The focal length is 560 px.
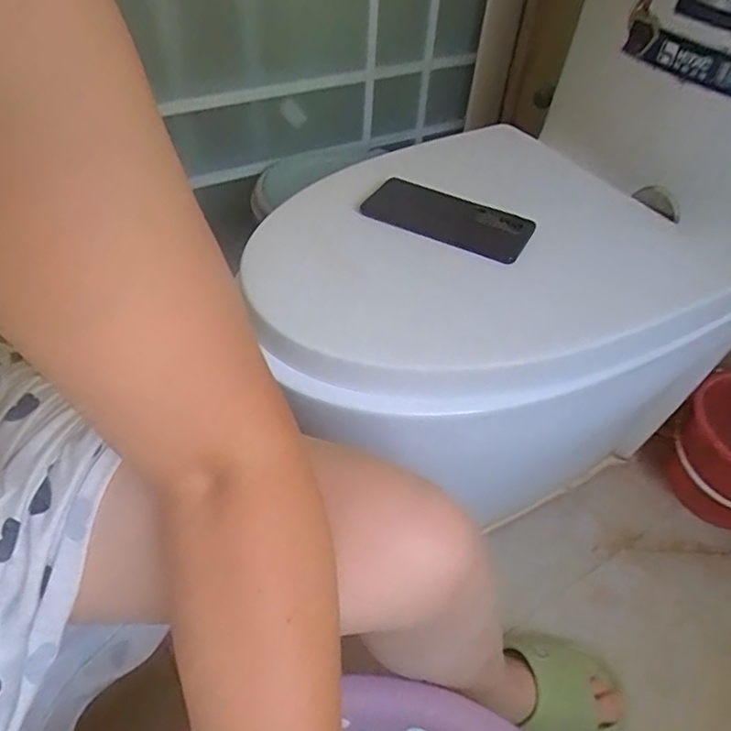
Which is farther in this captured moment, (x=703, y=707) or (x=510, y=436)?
(x=703, y=707)

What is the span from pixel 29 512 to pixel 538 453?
0.45 meters

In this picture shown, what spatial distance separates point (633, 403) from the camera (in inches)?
23.64

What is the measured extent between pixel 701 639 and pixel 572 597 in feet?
0.53

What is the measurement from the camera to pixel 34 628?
1.120 feet

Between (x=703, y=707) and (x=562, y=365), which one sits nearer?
(x=562, y=365)

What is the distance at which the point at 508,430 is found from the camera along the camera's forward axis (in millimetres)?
501

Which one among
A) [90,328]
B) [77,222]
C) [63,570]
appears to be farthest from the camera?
[63,570]

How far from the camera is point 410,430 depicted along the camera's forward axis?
1.527ft

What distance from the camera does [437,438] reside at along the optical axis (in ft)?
1.57

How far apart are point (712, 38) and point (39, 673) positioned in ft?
2.56

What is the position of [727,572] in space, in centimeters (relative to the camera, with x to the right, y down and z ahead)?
(51.8, 29.5, 80.1)

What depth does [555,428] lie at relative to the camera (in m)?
0.54

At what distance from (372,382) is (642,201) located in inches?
15.33

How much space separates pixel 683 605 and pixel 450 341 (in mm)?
478

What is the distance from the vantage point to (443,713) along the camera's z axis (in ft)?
1.61

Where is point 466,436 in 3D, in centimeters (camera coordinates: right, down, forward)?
(8.7, 6.1, 48.4)

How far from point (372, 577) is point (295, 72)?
2.786 ft

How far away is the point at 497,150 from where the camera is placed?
0.71 m

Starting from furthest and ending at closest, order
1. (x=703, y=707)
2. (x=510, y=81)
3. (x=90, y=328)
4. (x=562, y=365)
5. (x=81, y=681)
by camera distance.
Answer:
1. (x=510, y=81)
2. (x=703, y=707)
3. (x=81, y=681)
4. (x=562, y=365)
5. (x=90, y=328)

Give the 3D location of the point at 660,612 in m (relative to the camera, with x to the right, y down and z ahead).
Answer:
(0.390, 0.326, 0.740)

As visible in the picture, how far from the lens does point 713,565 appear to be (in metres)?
0.80

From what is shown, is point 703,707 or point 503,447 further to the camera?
point 703,707
